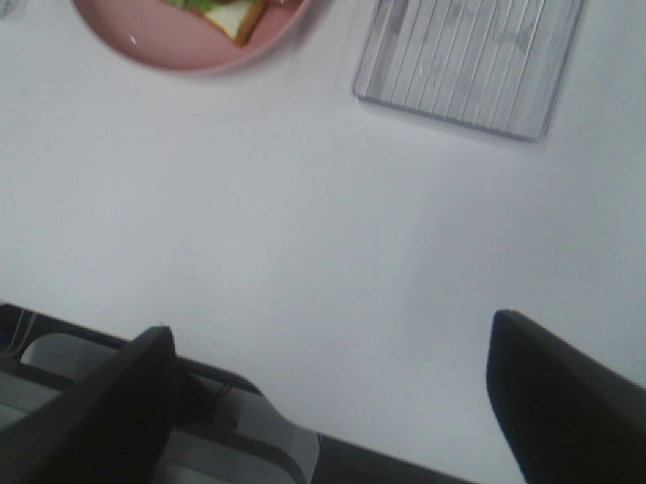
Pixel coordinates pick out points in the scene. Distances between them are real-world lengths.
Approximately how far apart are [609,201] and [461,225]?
0.10 metres

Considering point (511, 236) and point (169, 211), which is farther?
point (169, 211)

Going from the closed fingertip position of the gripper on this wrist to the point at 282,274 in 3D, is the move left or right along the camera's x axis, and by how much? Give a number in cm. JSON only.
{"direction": "left", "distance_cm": 3.2}

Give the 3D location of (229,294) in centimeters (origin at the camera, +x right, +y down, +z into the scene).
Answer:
(-7.3, 5.5, 39.4)

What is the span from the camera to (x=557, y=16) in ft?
1.22

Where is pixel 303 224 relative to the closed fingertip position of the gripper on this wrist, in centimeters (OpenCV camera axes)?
(-1.6, -3.1, 26.9)

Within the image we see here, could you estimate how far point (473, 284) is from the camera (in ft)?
1.23

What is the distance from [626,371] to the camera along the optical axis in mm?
365

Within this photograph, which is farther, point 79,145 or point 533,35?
point 79,145

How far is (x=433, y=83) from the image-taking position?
0.38 meters

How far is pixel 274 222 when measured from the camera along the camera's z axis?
0.39 metres

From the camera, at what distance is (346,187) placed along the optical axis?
387 mm

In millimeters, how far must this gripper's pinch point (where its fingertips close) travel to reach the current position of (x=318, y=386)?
281

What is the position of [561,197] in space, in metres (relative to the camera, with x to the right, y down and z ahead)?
(0.174, -0.020, 0.372)

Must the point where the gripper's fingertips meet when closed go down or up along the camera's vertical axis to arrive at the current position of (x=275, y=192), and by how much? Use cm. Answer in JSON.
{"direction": "up", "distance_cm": 5.6}

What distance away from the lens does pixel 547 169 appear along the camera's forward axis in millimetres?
373

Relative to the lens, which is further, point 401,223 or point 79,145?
point 79,145

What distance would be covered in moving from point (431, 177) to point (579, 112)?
0.12 meters

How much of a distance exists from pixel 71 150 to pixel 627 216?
1.400ft

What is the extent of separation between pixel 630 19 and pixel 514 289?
0.702 ft

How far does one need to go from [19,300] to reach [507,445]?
0.39 metres

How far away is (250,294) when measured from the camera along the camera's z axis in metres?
0.39

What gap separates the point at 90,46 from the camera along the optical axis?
40.9 cm

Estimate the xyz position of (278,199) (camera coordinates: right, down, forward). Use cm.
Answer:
(-3.5, -1.9, 39.2)

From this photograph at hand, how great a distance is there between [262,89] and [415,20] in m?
0.13
